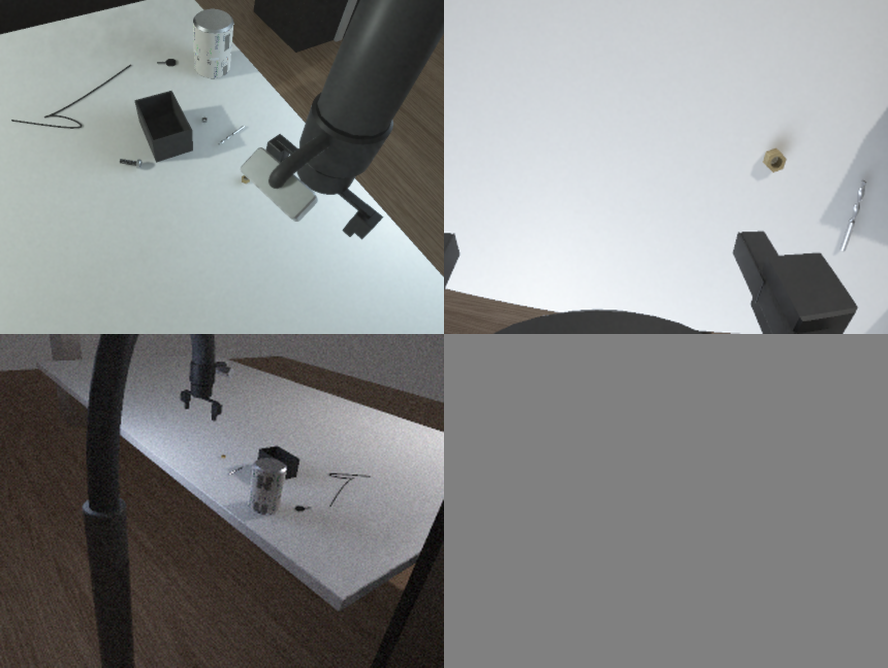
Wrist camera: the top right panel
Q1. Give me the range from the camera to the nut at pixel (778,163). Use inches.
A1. 9.2

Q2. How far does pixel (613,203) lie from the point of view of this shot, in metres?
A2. 0.234

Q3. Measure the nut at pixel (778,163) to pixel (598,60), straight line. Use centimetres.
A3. 12.9

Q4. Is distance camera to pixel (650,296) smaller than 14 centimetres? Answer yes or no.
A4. no

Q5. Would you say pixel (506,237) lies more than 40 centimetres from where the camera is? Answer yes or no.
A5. no

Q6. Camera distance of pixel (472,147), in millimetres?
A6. 203

